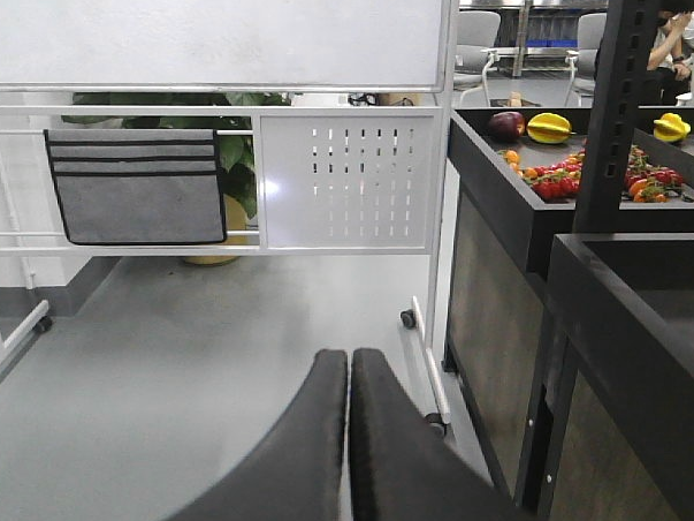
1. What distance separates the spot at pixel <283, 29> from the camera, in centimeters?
127 cm
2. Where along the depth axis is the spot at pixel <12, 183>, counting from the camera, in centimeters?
176 cm
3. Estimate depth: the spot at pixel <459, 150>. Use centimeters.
127 cm
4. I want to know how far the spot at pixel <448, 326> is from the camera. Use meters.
1.63 m
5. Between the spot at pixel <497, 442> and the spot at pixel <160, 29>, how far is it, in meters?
1.15 m
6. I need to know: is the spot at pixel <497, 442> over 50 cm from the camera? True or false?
true
